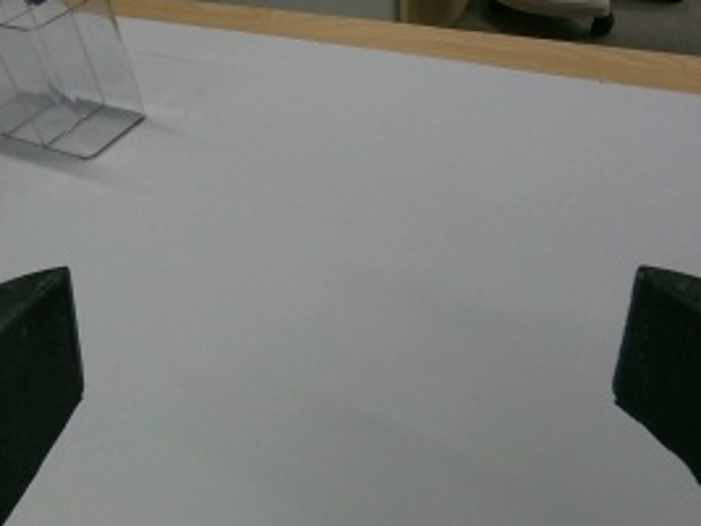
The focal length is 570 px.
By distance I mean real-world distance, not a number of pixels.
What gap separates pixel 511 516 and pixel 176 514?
0.353 feet

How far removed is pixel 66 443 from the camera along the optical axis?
0.205 meters

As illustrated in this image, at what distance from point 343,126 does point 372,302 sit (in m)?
0.144

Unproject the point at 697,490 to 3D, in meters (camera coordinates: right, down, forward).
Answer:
(0.107, 0.071, 0.189)

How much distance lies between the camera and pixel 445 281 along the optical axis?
0.256m

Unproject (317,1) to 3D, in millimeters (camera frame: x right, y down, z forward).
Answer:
(-89, -705, 1511)

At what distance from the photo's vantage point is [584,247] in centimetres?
26.7

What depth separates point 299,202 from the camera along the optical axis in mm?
300

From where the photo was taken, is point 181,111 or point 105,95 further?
point 181,111

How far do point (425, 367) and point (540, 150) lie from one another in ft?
0.525

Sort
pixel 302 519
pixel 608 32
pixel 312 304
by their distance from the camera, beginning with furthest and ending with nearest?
pixel 608 32
pixel 312 304
pixel 302 519

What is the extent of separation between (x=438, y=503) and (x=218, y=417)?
8.4 cm

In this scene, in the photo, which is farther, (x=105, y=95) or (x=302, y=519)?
(x=105, y=95)

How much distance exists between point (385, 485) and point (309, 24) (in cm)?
43.4

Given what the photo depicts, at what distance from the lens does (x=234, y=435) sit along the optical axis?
20.6 cm

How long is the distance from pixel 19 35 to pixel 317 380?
0.245 metres

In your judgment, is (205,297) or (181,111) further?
(181,111)

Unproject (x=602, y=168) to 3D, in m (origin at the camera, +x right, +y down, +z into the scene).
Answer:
(0.130, -0.049, 0.308)

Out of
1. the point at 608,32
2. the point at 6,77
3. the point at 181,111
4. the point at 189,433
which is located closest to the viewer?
the point at 189,433

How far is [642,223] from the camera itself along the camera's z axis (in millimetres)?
277

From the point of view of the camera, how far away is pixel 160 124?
0.367m

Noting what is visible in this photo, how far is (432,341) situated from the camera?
233 mm

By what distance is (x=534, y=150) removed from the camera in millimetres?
322
